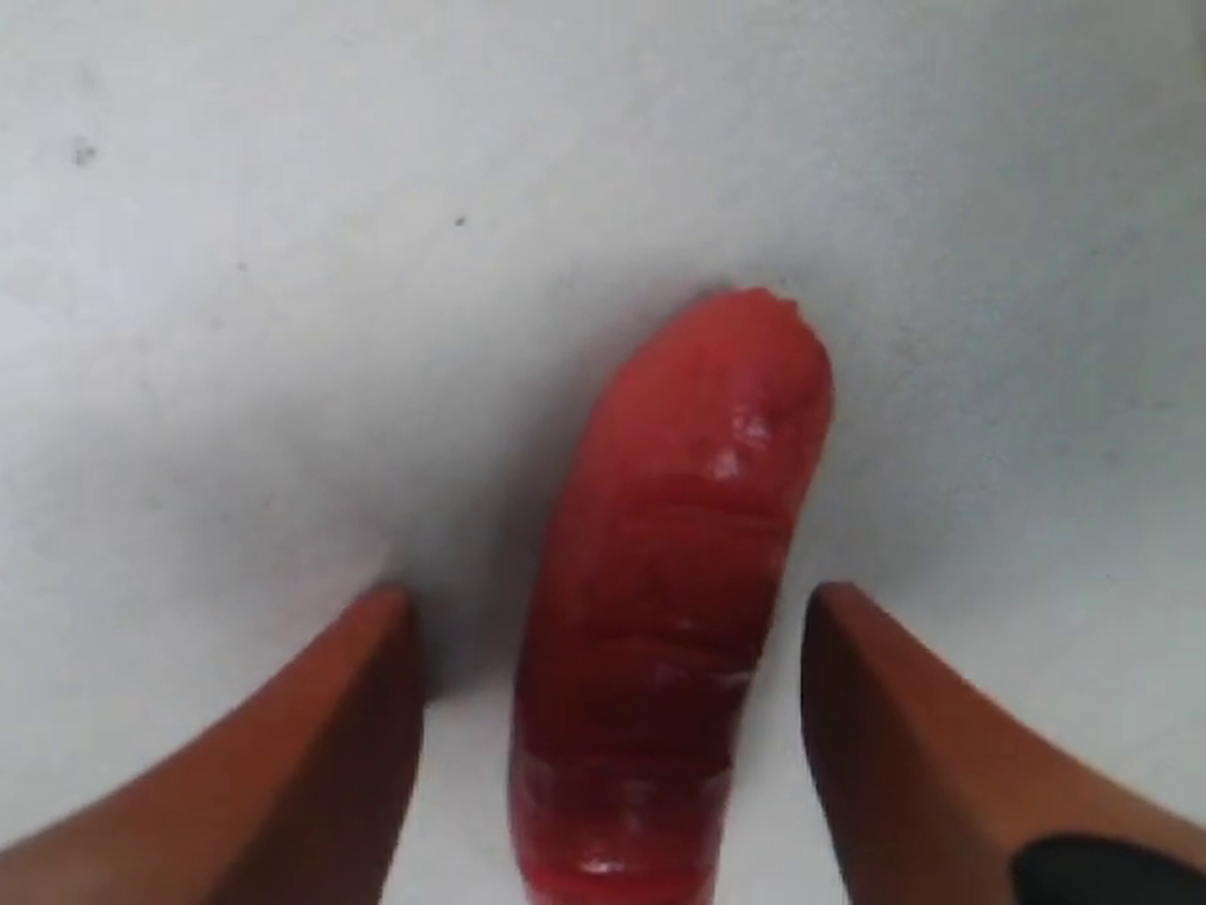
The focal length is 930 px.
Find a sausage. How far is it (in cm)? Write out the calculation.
Pixel: (698, 460)
Edges: (541, 570), (768, 626)
Apparent size = sqrt((768 - 541)**2 + (626 - 570)**2) = 234 px
True size ~ 2.6 cm
Distance = focal length * true size / apparent size = 930 * 2.6 / 234 = 10.3 cm
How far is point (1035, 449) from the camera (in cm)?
13.2
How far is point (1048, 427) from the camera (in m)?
0.131
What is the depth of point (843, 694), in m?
0.104
